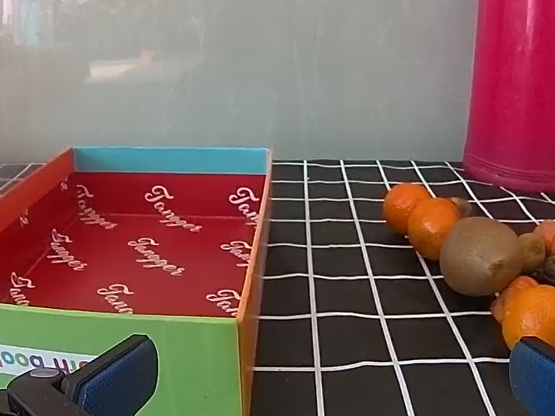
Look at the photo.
Suppose someone pokes the tall pink thermos jug at (537, 44) so it slides right in the picture; does it go away from the centre or toward the centre of the frame?
A) away from the centre B) toward the centre
A
First claim: the tall pink thermos jug at (537, 44) is closer to the camera than the kiwi at (481, 258). Second claim: the kiwi at (481, 258) is closer to the camera than the tall pink thermos jug at (537, 44). Which should be rejected, the second claim or the first claim?
A) the second claim B) the first claim
B
Would `dist(the kiwi at (481, 258)) < dist(the tall pink thermos jug at (537, 44))` evaluate to true, with dist measured from the camera?
A) yes B) no
A
Is the box at (110, 245) most distant from the left or right edge of the photo?
A) left B) right
B
